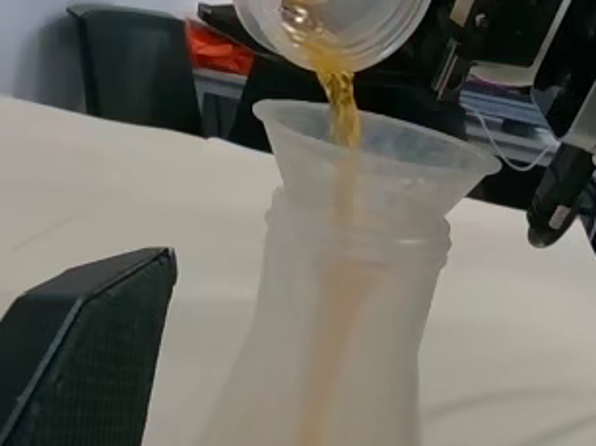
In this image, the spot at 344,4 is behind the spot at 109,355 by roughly 110 millimeters.
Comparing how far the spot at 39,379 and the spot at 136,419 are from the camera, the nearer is the spot at 39,379.
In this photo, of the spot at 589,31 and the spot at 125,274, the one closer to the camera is the spot at 125,274.
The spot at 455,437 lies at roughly 351 millimeters from the camera.
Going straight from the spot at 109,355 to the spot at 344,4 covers 132 millimeters.
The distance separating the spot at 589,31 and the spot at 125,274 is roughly 172 millimeters.
